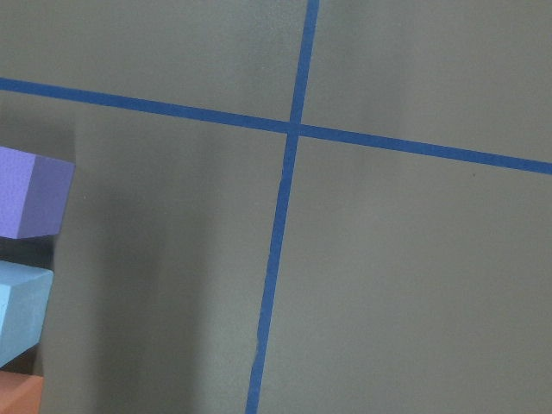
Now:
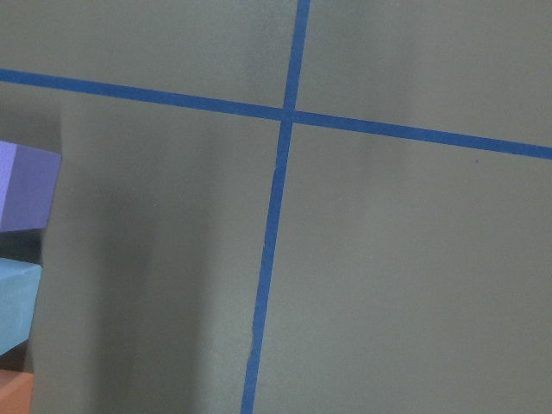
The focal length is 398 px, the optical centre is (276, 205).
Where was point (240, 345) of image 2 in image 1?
[245, 350]
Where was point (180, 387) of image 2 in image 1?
[186, 391]
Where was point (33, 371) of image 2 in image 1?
[42, 374]
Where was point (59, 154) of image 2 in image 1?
[73, 163]
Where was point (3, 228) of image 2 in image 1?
[19, 234]
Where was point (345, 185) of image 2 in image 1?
[348, 195]
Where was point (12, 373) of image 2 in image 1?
[22, 376]
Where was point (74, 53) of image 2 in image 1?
[89, 67]
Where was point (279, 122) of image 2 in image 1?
[285, 134]
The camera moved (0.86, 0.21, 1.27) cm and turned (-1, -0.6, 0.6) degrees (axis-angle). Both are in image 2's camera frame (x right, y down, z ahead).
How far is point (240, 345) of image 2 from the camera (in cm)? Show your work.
In image 1: (245, 350)
Lens distortion: small
Without the rotation = (245, 350) rotated by (1, 0.6, -0.6) degrees = (251, 342)
Disparity in x = 251 - 240 = 11 px
Pixels from centre = 251 - 276 = -25 px
Depth = (focal length * move right - pixels from centre * move ahead) / disparity = (398 * 0.86 - (-25) * 1.27) / 11 = (342.28 - (-31.75)) / 11 = 374.03 / 11 = 34.0 cm
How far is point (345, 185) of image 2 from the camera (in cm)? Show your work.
In image 1: (348, 195)
Lens distortion: small
Without the rotation = (348, 195) rotated by (1, 0.6, -0.6) degrees = (352, 187)
Disparity in x = 352 - 345 = 7 px, too small to triangulate
Depth by eye: about 33.3 cm
